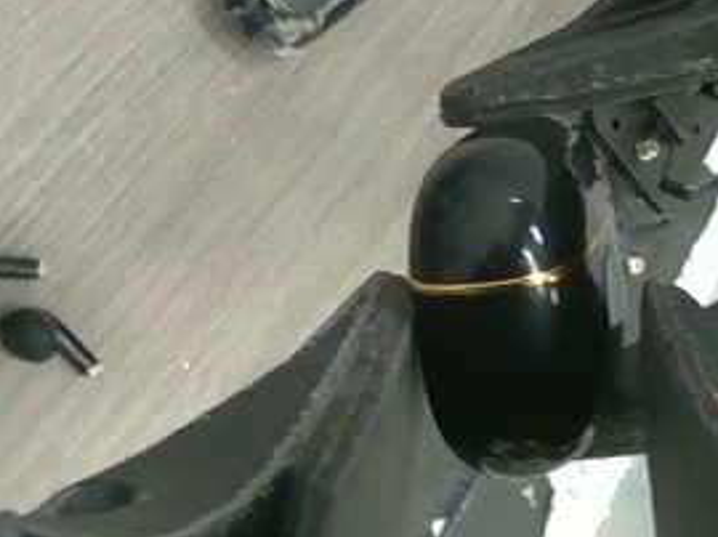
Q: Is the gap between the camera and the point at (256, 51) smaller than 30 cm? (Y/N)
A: N
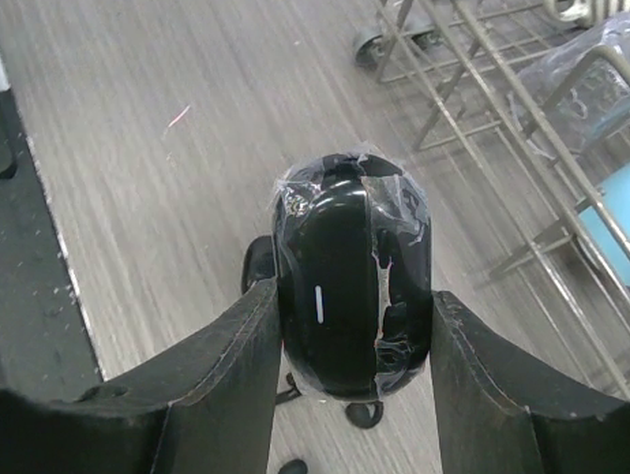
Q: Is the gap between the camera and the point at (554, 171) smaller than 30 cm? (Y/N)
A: N
